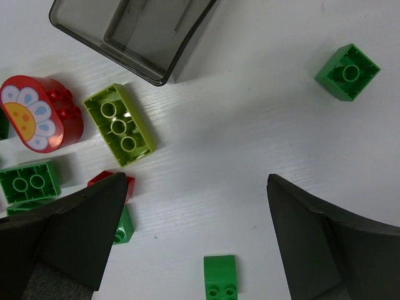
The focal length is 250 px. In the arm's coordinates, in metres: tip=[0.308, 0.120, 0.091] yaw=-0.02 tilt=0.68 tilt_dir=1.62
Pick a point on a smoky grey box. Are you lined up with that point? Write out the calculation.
Smoky grey box: at (137, 37)
Spot straight below the gripper: (204, 152)
Gap right in the image ≈ -0.056 m
Gap up in the image ≈ 0.099 m
Image right, in the arm's axes = (cos(yaw), sin(yaw)) = (cos(-0.02), sin(-0.02)) = (1.000, -0.020)
Image up, in the arm's axes = (-sin(yaw), cos(yaw)) = (0.020, 1.000)
Move = gap right × image right + gap up × image up = -0.056 × (1.000, -0.020) + 0.099 × (0.020, 1.000) = (-0.054, 0.100) m
Target = tip + move = (0.308, 0.120) + (-0.054, 0.100) = (0.254, 0.220) m
Distance to move = √((-0.054)² + 0.100²) = 0.114 m
Lined up (within 0.02 m)? 0.114 ≥ 0.02, so no
